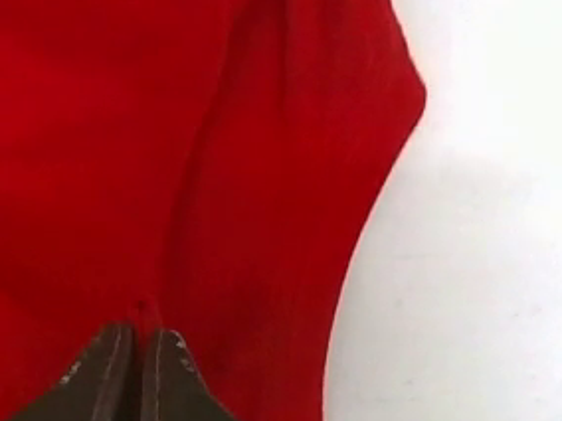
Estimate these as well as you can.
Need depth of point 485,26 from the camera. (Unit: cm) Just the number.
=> 23.6
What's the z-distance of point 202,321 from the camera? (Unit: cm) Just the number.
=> 23.2
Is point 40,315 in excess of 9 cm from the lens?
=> yes
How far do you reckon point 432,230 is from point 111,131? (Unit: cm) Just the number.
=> 10.3
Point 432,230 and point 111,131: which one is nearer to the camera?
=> point 111,131
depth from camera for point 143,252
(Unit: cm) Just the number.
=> 22.0
